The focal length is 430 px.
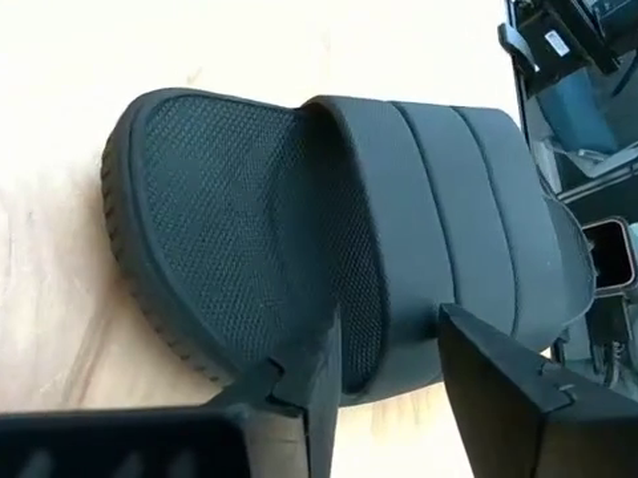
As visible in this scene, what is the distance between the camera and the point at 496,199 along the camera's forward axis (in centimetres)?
12.8

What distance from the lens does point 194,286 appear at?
0.348 ft

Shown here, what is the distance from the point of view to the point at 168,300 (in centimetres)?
10.3

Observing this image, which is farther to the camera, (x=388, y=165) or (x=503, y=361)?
(x=388, y=165)

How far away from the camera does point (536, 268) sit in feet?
0.42

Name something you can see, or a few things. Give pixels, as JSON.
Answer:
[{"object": "band", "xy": [456, 199]}]

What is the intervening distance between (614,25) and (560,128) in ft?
3.22

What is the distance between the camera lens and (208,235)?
112 millimetres

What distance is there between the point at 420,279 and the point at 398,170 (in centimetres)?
3.0

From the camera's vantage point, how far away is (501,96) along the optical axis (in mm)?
329

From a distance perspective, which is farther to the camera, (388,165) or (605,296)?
(605,296)

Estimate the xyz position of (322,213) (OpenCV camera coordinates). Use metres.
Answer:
(0.001, -0.007, 0.124)

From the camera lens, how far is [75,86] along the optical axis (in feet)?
0.42

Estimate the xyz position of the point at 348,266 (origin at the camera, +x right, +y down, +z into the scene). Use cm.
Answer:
(0.8, 0.7, 11.5)

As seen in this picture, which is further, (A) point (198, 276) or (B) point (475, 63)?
(B) point (475, 63)

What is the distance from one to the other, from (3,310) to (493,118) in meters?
0.14

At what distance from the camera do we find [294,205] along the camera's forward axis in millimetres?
126

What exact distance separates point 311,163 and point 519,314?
7.7 cm
